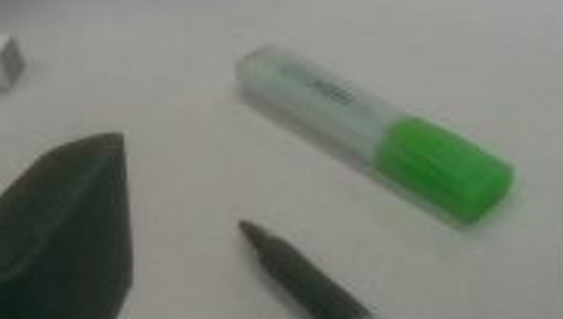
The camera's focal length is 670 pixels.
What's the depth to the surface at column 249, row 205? ~23.4 cm.
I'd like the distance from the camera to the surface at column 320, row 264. ~21.0 cm.
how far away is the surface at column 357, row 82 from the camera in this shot ~28.0 cm.
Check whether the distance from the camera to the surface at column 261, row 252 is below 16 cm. No.
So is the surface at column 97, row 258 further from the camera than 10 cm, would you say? No.
